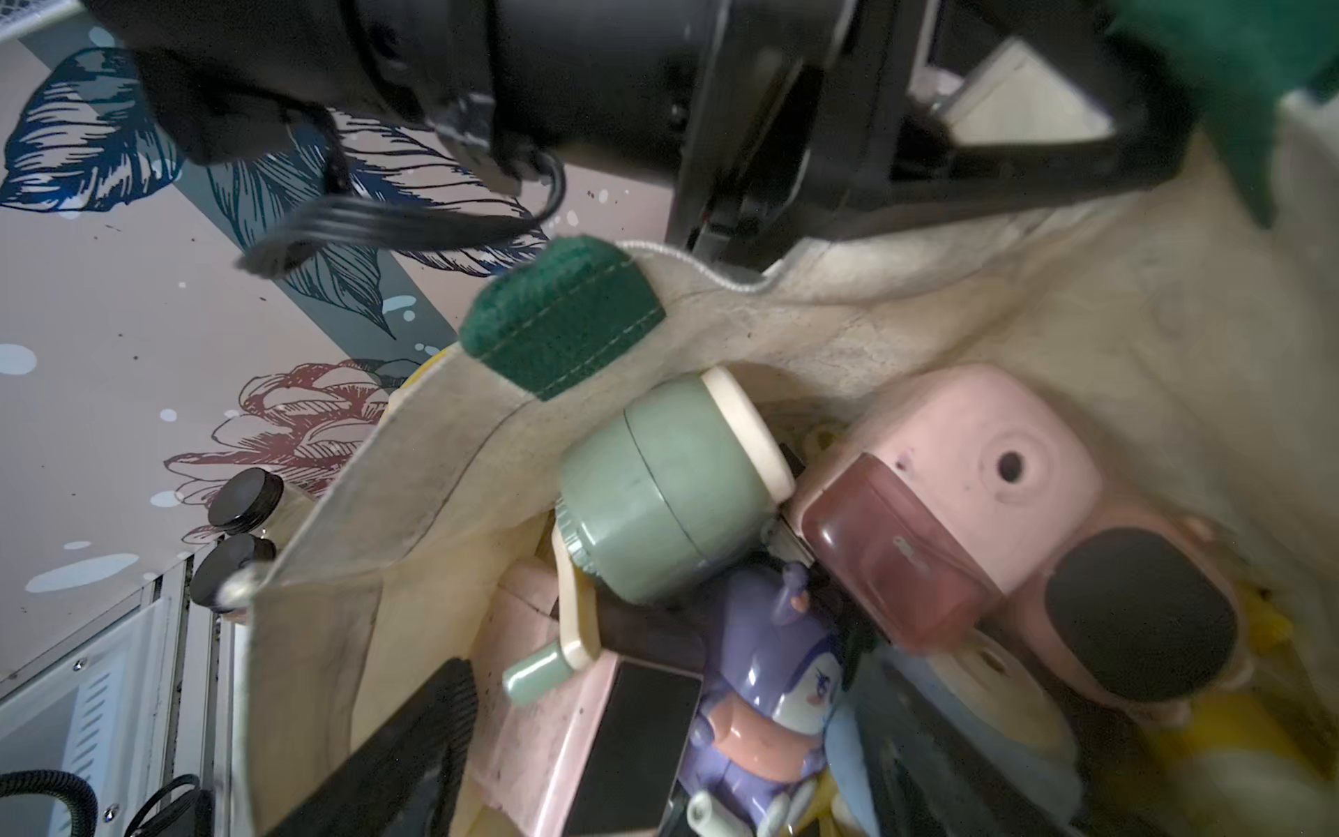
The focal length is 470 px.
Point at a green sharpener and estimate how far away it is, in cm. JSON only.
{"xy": [667, 499], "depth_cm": 13.9}
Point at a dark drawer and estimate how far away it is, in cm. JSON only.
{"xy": [637, 751], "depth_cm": 14.9}
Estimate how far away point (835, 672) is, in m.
0.177
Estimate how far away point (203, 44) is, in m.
0.084
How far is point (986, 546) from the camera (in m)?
0.139
